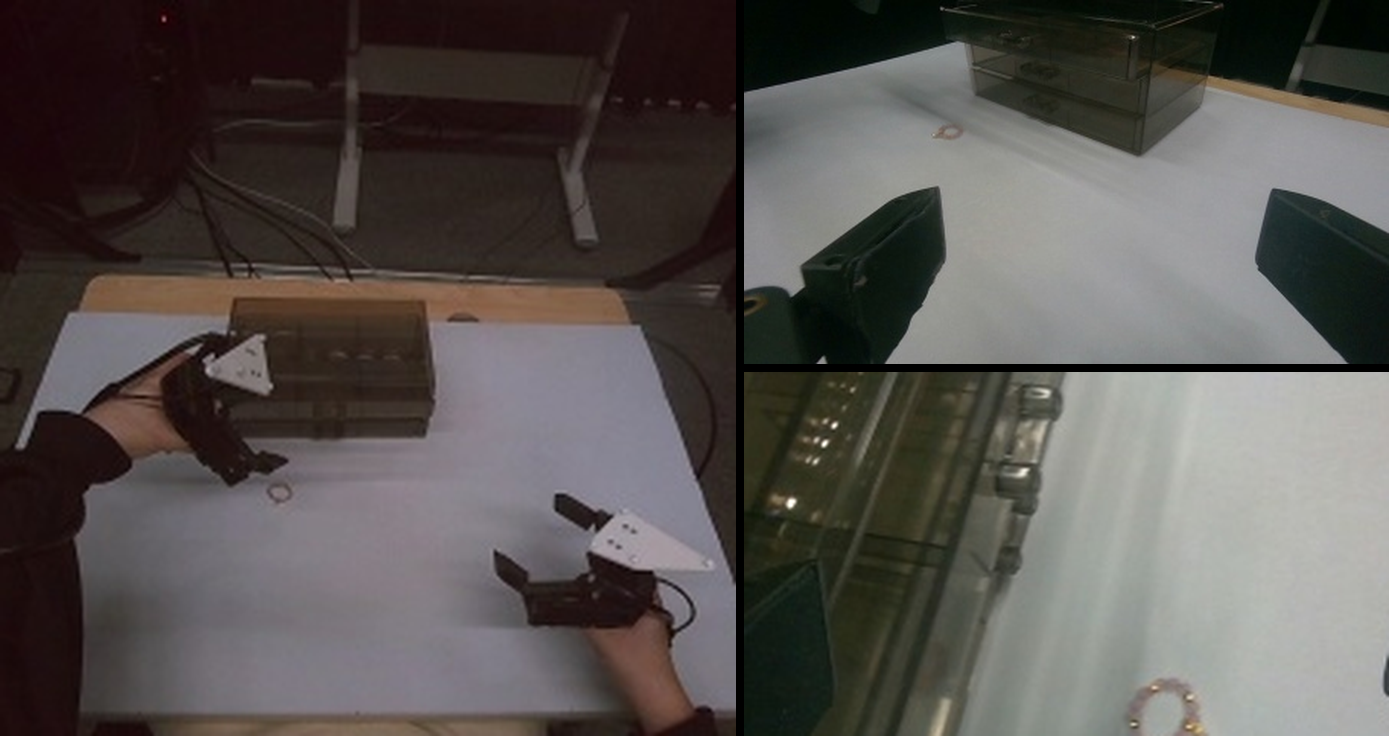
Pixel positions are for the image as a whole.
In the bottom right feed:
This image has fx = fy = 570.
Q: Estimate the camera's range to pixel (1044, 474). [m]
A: It's roughly 0.253 meters from the lens.
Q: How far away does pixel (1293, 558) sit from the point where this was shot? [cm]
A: Close to 22.4 centimeters.
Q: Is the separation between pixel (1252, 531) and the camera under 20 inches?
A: Yes
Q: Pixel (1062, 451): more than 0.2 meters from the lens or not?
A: Yes
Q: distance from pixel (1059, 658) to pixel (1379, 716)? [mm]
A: Straight line: 116 millimeters.
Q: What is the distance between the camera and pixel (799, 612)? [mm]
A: About 79 millimeters.
